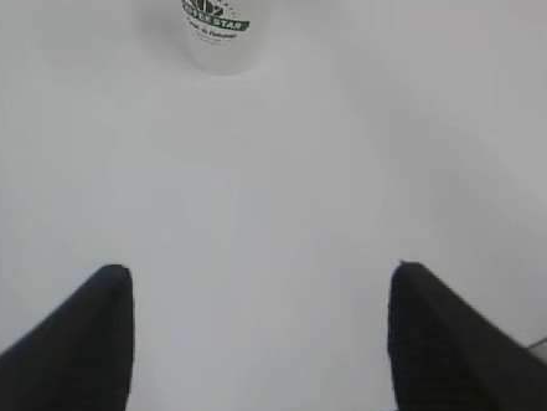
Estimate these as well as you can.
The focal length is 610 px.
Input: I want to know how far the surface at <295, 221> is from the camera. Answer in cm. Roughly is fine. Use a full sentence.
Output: The z-distance from the camera to the surface at <295, 221> is 40 cm.
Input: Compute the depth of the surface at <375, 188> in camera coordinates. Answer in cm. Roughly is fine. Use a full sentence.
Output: The surface at <375, 188> sits 42 cm from the camera.
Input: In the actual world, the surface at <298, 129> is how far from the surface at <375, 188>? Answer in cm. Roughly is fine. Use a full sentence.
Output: Measured in 3D, the distance from the surface at <298, 129> to the surface at <375, 188> is 7 cm.
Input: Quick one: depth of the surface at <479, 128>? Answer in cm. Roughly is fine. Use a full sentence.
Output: The surface at <479, 128> sits 46 cm from the camera.
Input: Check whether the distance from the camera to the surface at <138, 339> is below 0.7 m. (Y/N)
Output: Y
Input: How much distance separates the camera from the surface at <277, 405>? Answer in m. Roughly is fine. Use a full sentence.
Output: In camera coordinates, the surface at <277, 405> has a depth of 0.34 m.
